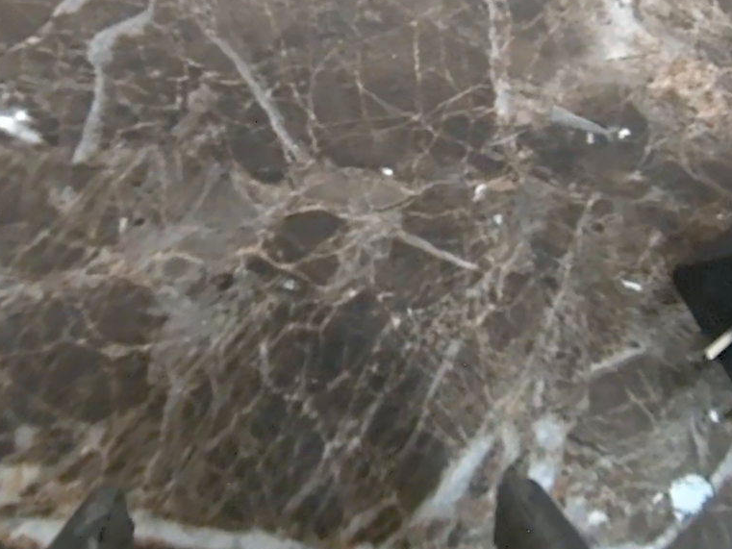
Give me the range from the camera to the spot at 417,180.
~5.2 in.
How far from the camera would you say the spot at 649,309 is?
~5.7 in.
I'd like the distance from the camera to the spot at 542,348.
~5.4 in.
